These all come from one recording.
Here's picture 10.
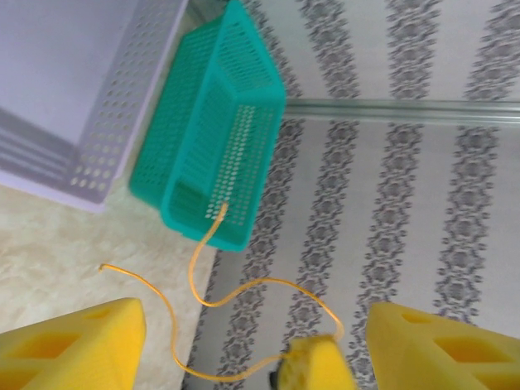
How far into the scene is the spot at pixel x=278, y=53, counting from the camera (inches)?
25.8 inches
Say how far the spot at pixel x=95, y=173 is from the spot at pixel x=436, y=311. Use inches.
24.3 inches
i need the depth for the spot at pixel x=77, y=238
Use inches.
16.2 inches
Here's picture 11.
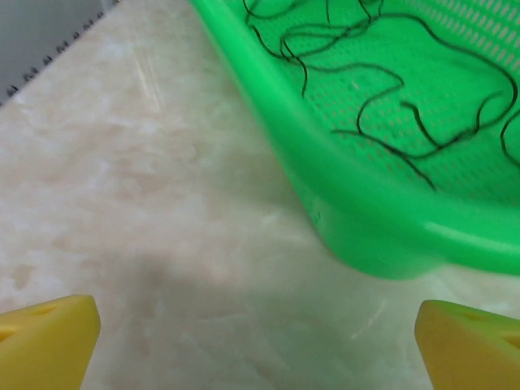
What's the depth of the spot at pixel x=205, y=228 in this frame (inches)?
7.1 inches
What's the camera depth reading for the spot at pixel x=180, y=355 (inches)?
5.5 inches
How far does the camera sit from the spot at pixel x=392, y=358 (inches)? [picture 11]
5.4 inches
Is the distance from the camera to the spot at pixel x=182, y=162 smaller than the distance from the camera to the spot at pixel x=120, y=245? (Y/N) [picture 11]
N
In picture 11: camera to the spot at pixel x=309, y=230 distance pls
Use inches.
7.0 inches
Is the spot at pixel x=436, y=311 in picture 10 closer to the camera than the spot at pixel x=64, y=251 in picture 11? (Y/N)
N
